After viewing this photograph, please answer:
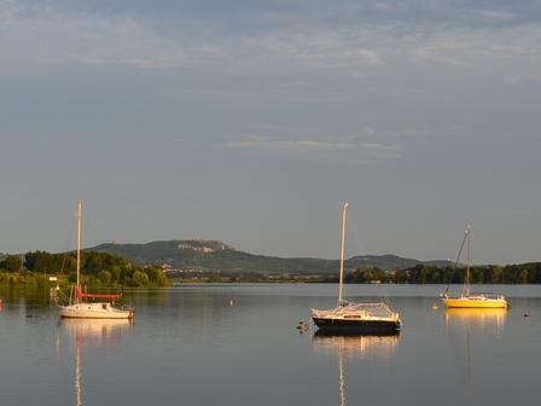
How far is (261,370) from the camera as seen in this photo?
195ft

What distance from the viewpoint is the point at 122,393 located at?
46990 millimetres

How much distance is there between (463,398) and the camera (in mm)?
47985

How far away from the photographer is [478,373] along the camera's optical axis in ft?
196

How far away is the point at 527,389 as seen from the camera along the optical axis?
171ft

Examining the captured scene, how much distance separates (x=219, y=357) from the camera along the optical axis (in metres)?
67.7

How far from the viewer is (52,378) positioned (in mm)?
52706

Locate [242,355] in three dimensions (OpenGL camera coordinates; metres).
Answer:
(-1.90, -10.12, -69.20)

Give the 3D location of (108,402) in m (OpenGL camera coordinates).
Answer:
(-6.80, -8.40, -43.21)

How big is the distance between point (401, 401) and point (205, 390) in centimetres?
887

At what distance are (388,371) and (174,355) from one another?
15.0 metres

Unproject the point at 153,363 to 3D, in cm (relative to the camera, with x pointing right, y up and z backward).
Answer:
(-704, -969, -6270)

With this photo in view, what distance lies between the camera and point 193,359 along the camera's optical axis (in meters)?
65.5

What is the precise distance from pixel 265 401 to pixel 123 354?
25798 millimetres

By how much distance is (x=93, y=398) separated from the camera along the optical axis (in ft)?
147
